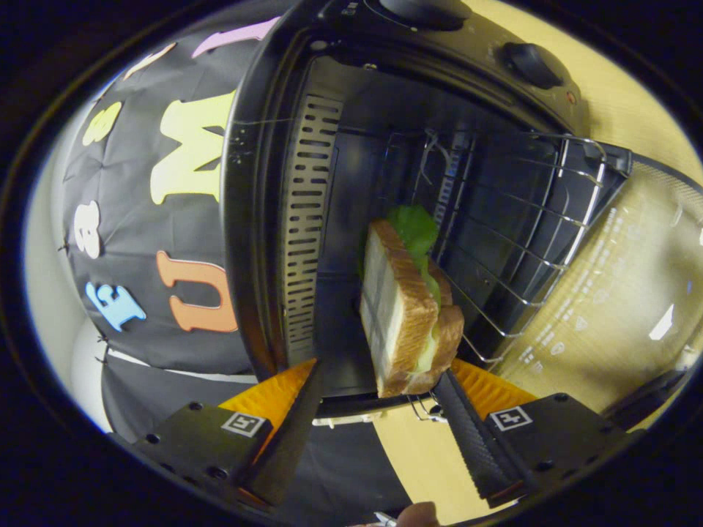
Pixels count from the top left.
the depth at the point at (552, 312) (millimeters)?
112 millimeters.
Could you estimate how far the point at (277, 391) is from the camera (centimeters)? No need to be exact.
10 centimeters.
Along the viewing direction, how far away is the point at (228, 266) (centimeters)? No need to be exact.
9 centimeters.
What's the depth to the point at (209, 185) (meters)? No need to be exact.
0.50 meters.
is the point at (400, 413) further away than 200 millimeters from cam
Yes.
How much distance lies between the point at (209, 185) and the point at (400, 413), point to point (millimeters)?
694 millimeters.
